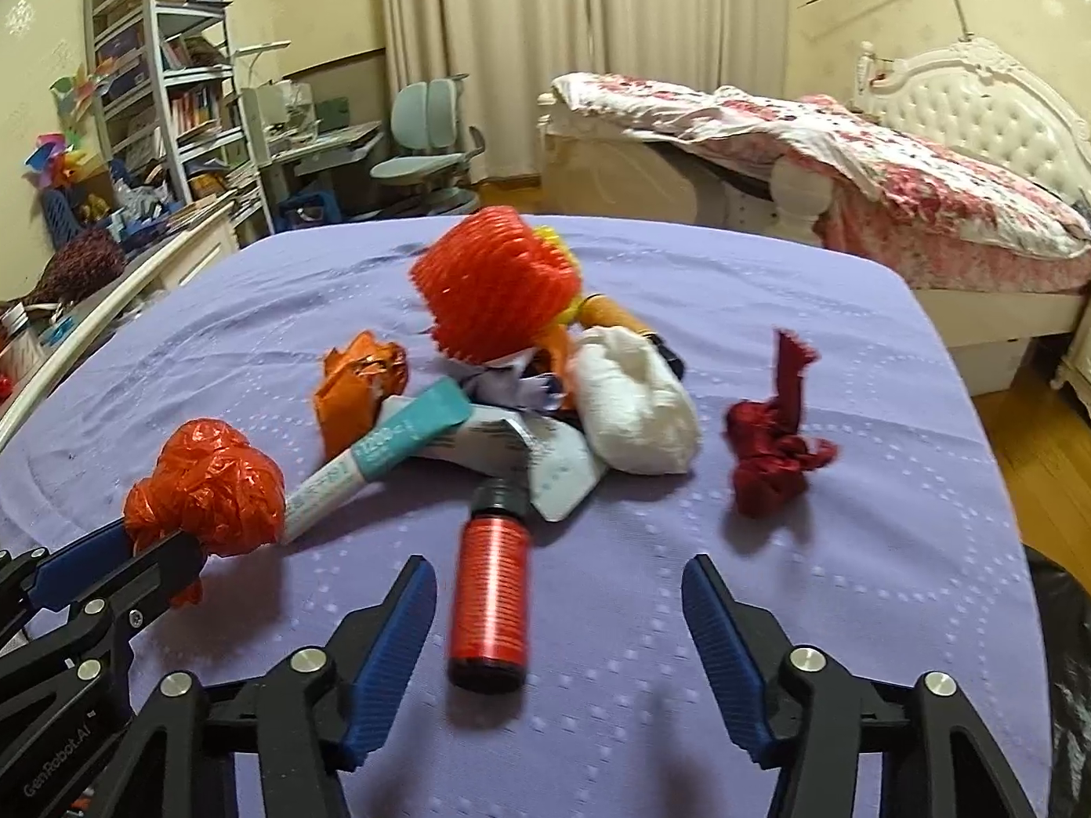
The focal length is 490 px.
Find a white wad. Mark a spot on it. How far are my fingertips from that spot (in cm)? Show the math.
Where the fingertips would meet: at (564, 578), depth ≈ 12.9 cm
White wad: at (638, 410), depth ≈ 17.6 cm
Forward = object depth - fingertip depth = 17.6 - 12.9 = 4.7 cm
Right of the fingertips ≈ 2.7 cm
Down from the fingertips ≈ -4.9 cm
Distance = √(forward² + right² + down²) = √(4.7² + 2.7² + (-4.9)²) = 7.3 cm
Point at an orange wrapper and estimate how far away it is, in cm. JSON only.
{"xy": [356, 386], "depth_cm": 18.6}
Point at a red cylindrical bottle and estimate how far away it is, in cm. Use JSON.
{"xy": [491, 582], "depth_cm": 13.8}
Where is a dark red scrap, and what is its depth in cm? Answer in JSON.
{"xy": [775, 445], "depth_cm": 17.5}
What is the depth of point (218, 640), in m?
0.139
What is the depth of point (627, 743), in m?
0.116
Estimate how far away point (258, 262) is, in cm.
44.4
